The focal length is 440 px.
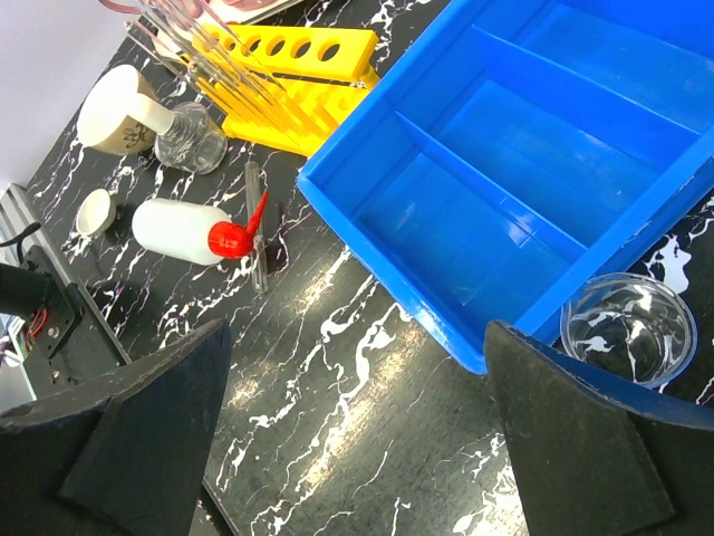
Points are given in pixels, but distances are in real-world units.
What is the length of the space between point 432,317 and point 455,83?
20.6 centimetres

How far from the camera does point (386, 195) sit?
37.6cm

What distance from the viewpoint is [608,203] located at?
0.293 metres

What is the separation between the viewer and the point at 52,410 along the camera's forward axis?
0.245 ft

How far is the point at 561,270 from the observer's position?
295mm

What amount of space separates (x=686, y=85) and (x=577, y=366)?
11.69 inches

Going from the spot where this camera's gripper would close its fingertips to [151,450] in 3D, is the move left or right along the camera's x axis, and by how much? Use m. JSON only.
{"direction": "left", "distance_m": 0.043}

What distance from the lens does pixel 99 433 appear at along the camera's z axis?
0.074 meters

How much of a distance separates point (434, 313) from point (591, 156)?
0.564 ft

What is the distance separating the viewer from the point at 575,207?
0.303 meters

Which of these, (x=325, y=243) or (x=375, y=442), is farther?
(x=325, y=243)

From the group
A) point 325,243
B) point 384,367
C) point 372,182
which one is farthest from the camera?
point 325,243

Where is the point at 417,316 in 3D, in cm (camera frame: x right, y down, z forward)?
(3.2, 2.5, 25.0)

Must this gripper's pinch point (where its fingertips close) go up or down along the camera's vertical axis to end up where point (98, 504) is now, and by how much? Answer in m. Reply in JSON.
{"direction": "down", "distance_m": 0.020}

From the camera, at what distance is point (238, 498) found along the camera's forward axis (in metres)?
0.367

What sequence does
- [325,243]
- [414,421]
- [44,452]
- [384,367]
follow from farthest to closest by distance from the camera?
[325,243]
[384,367]
[414,421]
[44,452]

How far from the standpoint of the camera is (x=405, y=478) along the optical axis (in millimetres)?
308

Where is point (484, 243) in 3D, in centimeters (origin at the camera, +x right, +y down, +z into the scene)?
(9.2, -2.1, 32.6)

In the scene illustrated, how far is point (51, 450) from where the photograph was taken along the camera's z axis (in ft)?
0.206

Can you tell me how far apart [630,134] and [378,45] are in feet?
0.893

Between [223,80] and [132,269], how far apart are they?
0.267 metres

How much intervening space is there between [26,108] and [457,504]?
0.866 metres

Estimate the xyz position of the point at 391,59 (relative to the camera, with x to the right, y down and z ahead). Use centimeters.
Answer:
(2.9, -21.1, 43.2)

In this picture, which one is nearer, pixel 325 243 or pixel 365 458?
pixel 365 458

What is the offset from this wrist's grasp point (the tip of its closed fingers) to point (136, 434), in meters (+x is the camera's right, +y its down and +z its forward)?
(-0.043, 0.013, -0.063)

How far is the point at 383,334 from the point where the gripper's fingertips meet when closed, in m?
0.203
